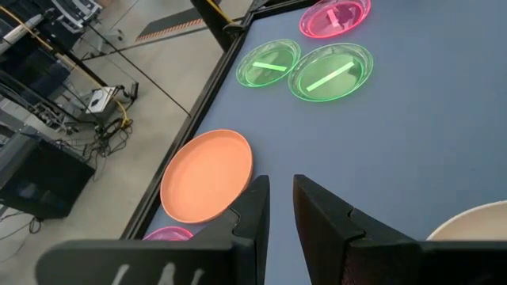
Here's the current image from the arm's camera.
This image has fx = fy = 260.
Give me the side offset to the beige plate at column 479, row 225, measured from the fingertips. Give it in mm.
=> 208 to the right
